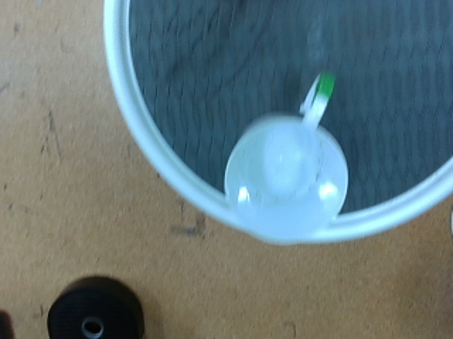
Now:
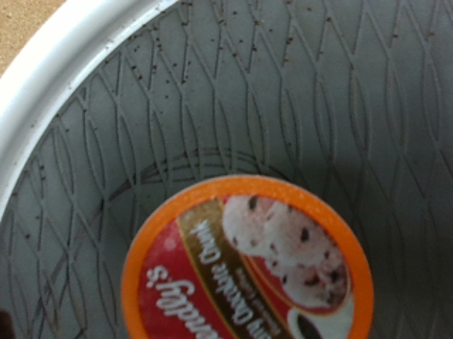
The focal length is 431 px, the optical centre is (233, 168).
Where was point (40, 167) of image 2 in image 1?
out of view
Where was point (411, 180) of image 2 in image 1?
out of view
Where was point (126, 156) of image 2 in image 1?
out of view
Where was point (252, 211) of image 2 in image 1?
out of view
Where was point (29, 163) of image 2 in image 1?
out of view
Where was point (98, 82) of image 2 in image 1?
out of view
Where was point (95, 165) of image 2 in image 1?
out of view
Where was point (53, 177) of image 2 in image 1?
out of view
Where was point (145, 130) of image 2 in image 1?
out of view
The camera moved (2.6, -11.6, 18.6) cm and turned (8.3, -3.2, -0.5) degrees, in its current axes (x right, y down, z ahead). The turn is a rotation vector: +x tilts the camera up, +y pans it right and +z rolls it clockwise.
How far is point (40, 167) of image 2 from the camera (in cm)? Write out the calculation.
Same point in image 1: out of view, so can't triangulate
Depth by eye ≈ 13.6 cm
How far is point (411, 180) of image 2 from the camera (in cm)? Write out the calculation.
Same point in image 1: out of view, so can't triangulate
Depth by eye ≈ 12.4 cm
